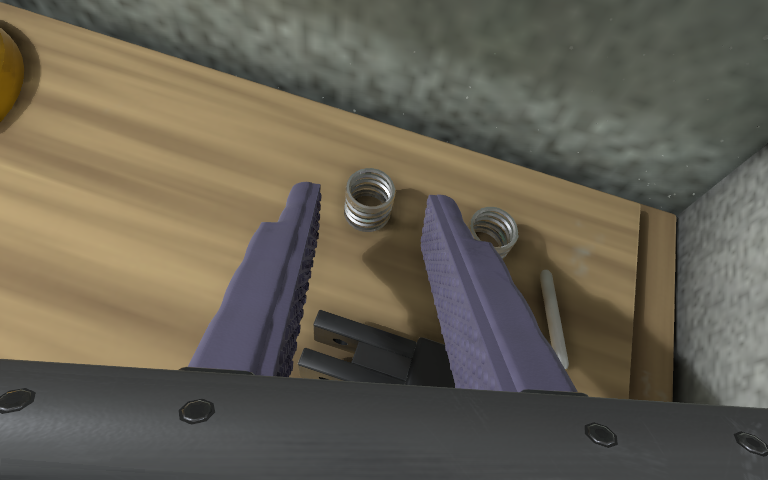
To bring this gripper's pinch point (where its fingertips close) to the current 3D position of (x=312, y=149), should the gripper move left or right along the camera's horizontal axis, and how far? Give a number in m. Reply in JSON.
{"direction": "left", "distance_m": 0.033}

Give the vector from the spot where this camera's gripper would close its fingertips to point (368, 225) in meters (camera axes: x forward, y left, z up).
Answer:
(0.033, 0.003, -0.003)

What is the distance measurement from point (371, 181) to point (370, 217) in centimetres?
2.2

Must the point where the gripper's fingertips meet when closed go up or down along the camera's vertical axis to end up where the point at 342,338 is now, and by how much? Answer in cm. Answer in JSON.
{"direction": "down", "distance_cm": 5.0}

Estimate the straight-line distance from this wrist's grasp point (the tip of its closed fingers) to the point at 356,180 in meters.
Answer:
0.037

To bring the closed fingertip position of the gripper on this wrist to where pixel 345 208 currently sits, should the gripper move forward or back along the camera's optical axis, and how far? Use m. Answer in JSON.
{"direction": "forward", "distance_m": 0.038}

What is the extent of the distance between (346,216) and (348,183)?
2.2 centimetres

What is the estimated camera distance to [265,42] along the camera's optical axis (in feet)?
0.905

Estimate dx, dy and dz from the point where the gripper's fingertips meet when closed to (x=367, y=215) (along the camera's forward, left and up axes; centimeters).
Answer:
(2.5, 0.3, 0.1)

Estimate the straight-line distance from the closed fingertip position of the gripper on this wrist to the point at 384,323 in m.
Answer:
0.052

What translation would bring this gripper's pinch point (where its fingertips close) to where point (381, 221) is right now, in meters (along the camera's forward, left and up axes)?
(0.035, -0.004, -0.001)

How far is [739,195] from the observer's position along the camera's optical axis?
24.3cm

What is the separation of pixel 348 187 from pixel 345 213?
0.019 metres

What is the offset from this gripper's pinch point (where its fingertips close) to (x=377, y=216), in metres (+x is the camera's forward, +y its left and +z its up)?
(0.026, -0.002, 0.001)

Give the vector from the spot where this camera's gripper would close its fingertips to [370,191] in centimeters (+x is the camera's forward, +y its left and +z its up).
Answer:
(4.5, 0.2, 1.5)

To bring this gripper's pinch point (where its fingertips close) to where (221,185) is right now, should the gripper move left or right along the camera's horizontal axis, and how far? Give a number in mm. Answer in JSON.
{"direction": "left", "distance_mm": 77}

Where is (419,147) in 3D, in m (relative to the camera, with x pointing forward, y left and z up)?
(0.275, -0.020, 0.051)

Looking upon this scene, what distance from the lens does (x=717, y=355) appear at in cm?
22.2

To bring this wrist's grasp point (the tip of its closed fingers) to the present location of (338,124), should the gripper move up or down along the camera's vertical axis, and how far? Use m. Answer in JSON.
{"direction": "up", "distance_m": 0.054}

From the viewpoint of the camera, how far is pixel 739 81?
0.214 metres
